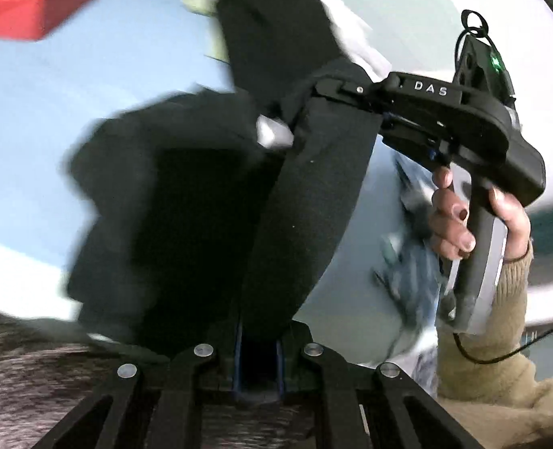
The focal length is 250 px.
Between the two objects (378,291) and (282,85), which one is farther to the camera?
(378,291)

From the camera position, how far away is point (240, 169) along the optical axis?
218 millimetres

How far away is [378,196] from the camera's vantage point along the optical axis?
1.320 feet

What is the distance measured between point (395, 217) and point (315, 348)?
0.401 meters

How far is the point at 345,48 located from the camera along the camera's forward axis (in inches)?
12.29

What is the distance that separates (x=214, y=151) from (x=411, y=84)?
17.1 centimetres

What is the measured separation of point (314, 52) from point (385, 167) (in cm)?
25.8

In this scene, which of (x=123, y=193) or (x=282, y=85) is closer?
(x=123, y=193)

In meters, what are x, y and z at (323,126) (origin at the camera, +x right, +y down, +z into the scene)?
(0.032, -0.065, 0.156)

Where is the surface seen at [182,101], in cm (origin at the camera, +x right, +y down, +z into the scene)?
(-9.3, -12.7, 22.1)

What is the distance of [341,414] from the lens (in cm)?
4.6

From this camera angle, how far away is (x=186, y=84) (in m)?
0.231

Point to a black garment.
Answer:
[188, 211]

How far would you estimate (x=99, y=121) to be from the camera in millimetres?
174

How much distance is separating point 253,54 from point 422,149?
21.5 cm

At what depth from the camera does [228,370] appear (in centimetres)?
6.7

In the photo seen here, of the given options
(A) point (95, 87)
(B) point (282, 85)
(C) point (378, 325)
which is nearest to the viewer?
(A) point (95, 87)

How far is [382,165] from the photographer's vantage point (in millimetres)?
438
